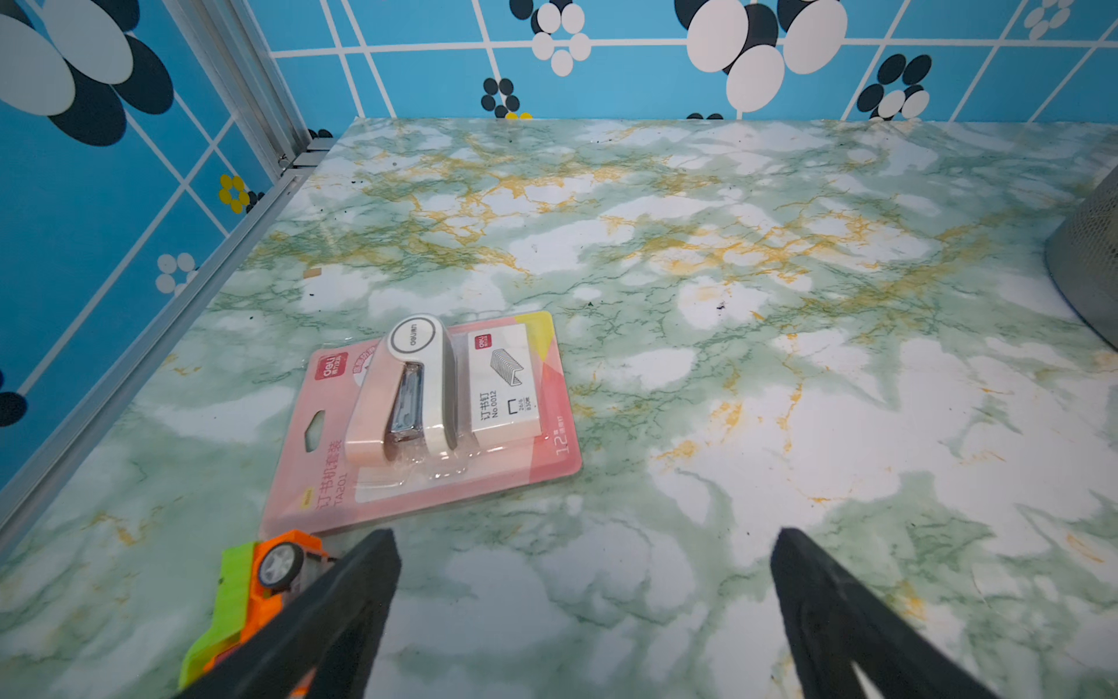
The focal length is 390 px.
End to end, the pink stapler pack near <432, 416> spans about 14.2 centimeters.
Edge to edge, the pink stapler pack near <432, 416> spans 8.3 centimeters.
Looking through the camera, the pink stapler pack near <432, 416> is about 17.4 centimeters away.
